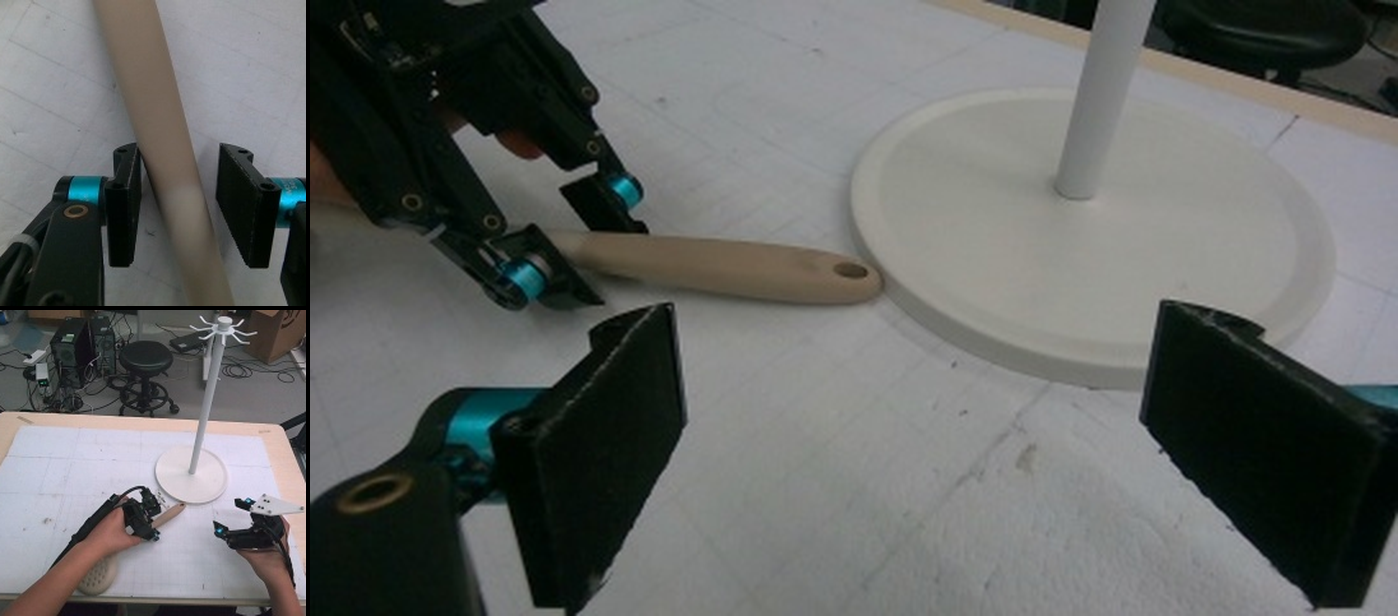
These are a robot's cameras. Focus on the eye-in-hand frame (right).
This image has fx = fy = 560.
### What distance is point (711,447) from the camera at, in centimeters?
About 18.0 cm.

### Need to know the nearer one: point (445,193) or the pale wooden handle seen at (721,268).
Point (445,193).

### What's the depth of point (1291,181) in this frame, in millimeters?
About 251 mm.

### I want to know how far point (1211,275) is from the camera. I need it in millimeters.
About 211 mm.

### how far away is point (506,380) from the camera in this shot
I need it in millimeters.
About 201 mm.

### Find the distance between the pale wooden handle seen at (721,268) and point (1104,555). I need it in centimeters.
About 15.9 cm.

